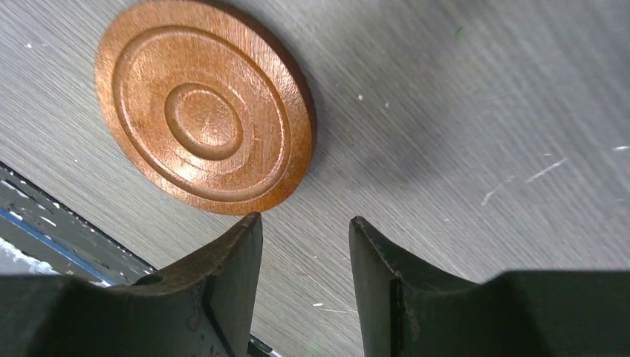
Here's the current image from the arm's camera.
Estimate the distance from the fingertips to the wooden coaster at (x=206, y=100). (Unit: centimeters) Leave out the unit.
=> 7.2
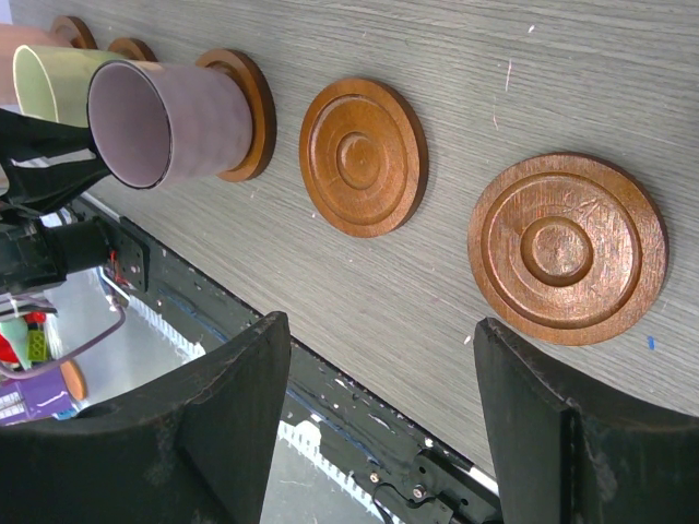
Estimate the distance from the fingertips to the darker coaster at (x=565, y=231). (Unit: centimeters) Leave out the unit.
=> 15.3
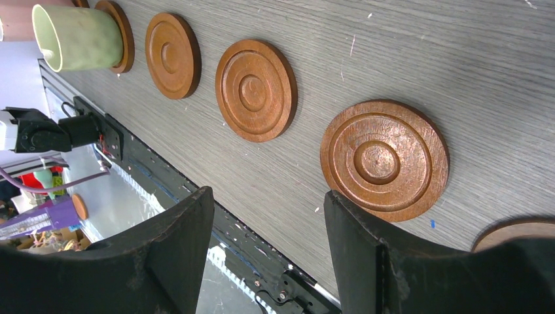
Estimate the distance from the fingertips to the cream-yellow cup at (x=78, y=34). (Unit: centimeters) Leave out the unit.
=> 40.2
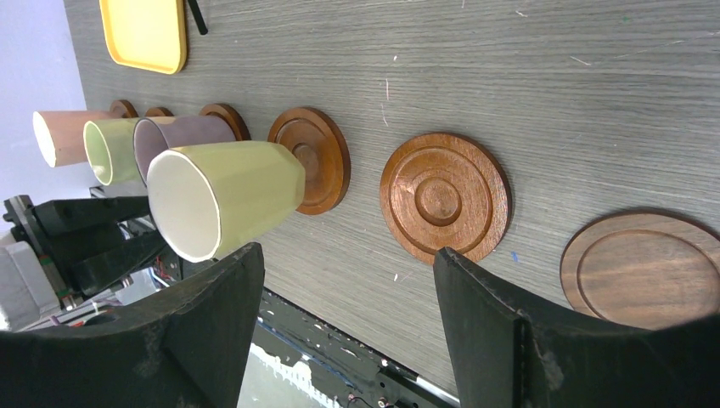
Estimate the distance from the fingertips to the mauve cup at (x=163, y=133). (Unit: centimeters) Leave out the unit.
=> 30.8
